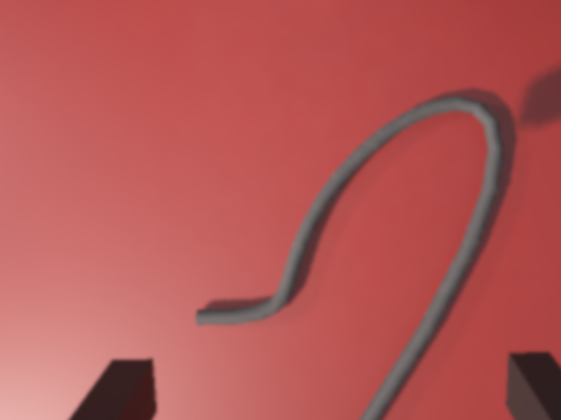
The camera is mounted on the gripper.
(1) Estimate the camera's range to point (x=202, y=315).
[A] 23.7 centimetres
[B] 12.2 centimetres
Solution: A
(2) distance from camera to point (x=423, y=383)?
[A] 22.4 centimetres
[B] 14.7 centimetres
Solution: A
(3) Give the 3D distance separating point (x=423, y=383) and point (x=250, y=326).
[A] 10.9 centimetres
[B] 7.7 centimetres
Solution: B
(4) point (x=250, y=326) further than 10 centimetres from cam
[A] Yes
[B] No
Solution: A
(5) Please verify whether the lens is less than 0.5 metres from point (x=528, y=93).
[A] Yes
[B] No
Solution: A
